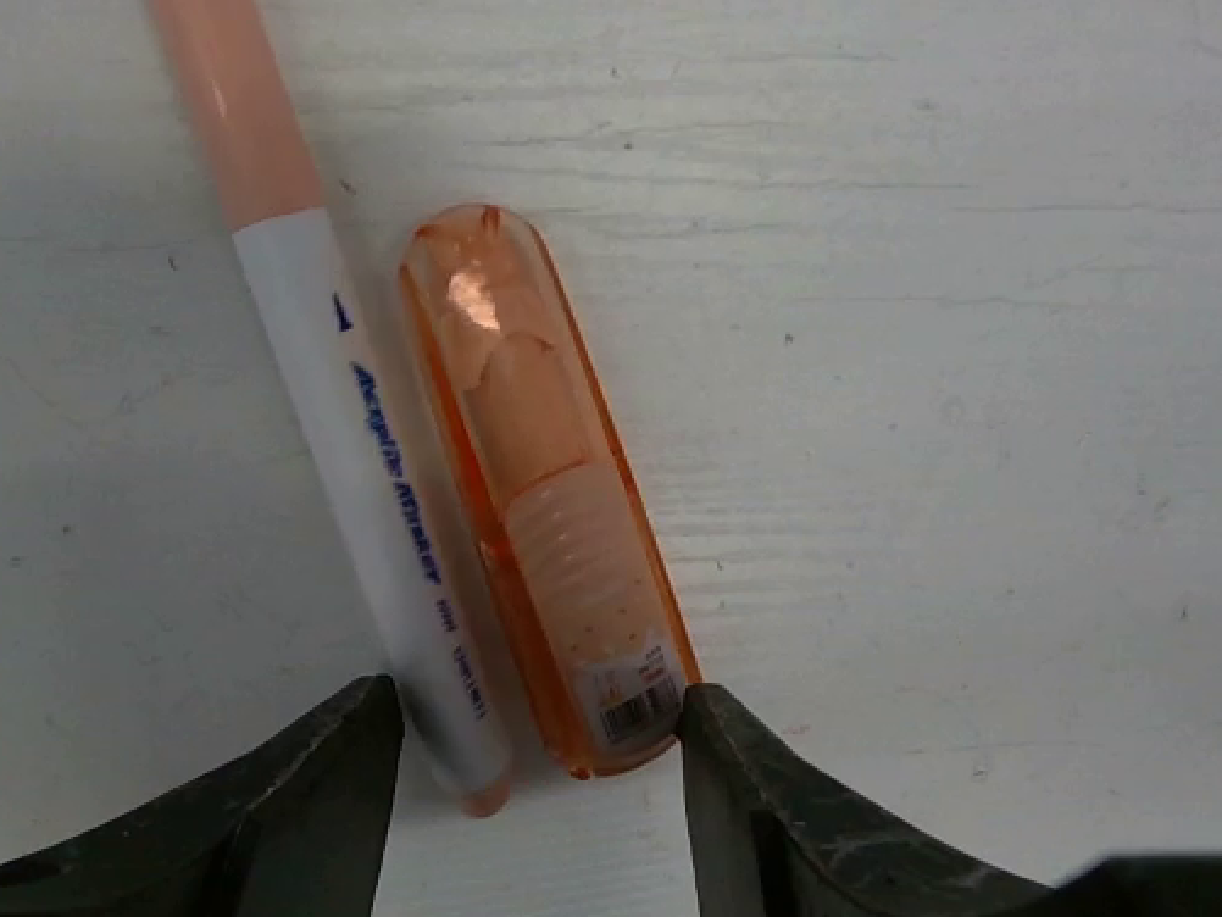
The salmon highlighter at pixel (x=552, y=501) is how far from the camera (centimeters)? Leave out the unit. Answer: 13.3
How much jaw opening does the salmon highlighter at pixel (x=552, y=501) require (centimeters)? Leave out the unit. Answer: 2.3
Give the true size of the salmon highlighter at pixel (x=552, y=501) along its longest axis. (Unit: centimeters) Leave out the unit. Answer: 8.2
